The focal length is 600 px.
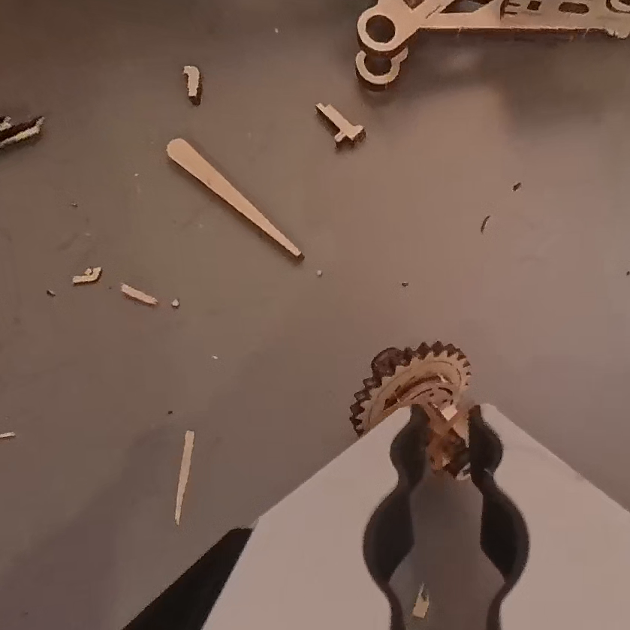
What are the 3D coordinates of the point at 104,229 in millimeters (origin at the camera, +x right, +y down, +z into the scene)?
(-60, -22, 215)

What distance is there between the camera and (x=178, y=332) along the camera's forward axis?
19.8 cm

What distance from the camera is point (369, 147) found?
204 mm

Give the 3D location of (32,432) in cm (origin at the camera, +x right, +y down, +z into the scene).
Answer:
(-8.1, 3.8, 19.8)

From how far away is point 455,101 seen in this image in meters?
0.202

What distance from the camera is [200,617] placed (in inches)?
3.01

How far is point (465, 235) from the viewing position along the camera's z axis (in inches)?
7.38

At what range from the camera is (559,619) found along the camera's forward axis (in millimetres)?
67

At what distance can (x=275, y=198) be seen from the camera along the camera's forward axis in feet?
0.674

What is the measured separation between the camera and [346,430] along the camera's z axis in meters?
0.176

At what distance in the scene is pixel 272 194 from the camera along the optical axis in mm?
206
